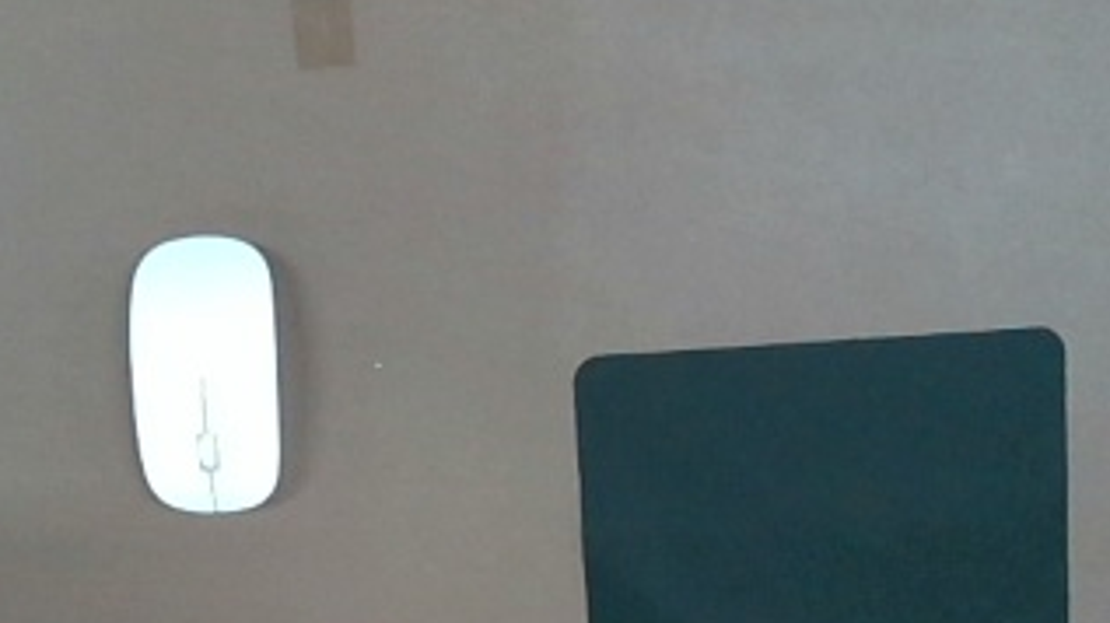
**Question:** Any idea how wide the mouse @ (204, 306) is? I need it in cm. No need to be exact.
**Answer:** around 6 centimeters

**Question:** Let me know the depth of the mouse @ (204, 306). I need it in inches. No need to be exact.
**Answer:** around 22 inches

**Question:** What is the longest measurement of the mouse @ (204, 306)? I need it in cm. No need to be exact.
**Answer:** around 11 centimeters

